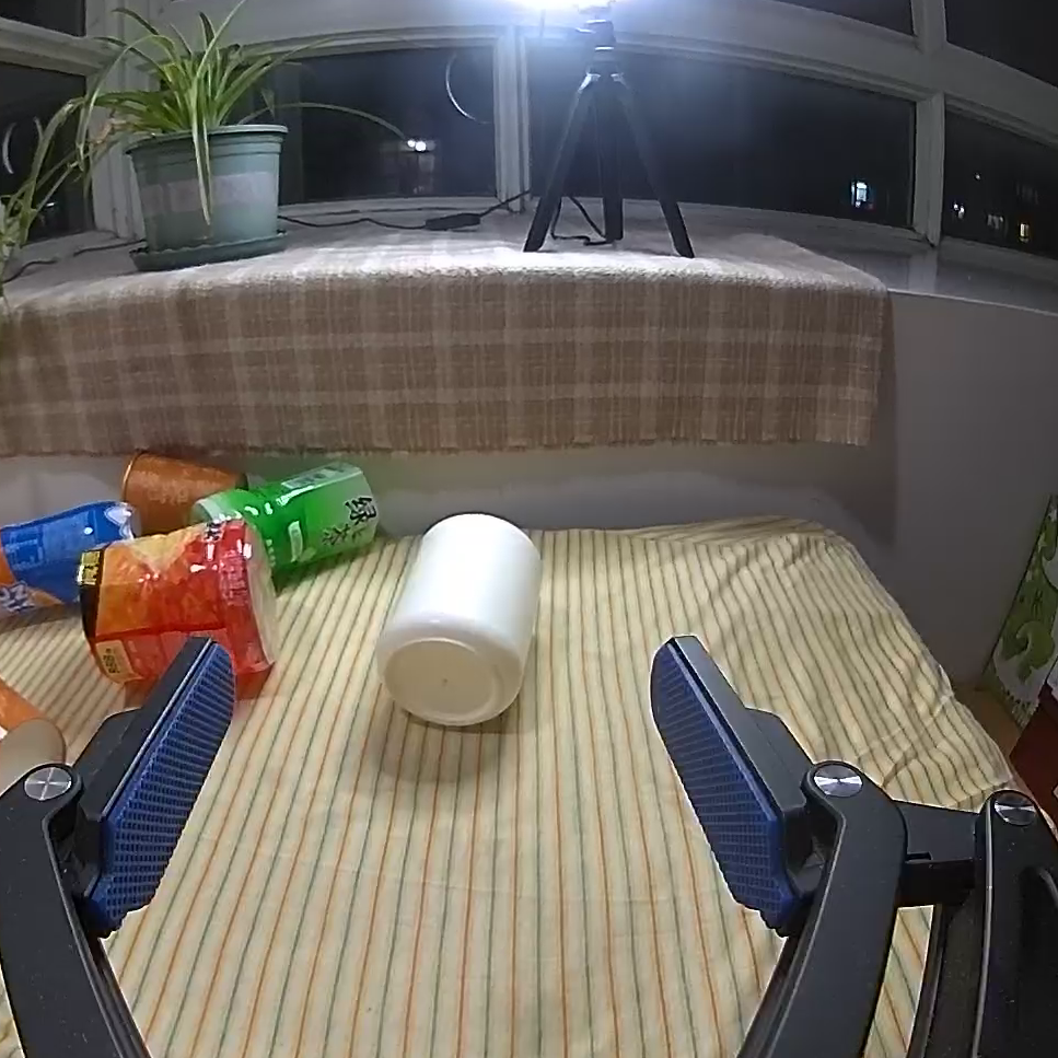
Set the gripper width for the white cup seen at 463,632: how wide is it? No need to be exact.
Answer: About 3 inches, judging by the image.
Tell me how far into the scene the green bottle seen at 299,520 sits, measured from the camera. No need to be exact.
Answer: Somewhere near 17 inches.
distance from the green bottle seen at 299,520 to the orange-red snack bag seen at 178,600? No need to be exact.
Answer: I'd say 5 inches.
